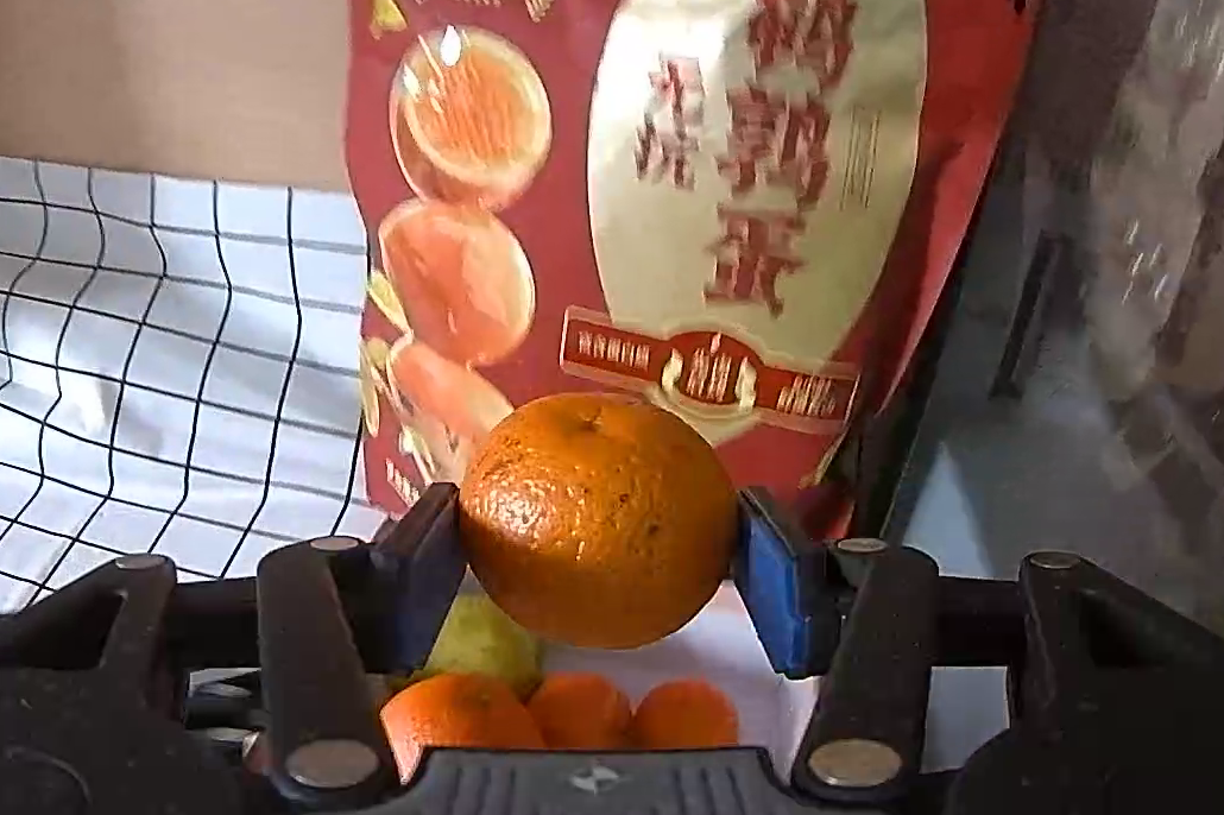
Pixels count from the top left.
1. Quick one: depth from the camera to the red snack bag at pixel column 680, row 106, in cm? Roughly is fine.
31
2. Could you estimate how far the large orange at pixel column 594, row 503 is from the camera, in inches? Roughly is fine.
5
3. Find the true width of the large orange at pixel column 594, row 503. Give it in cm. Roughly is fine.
4
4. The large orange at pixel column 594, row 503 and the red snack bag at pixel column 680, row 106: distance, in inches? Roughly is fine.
9
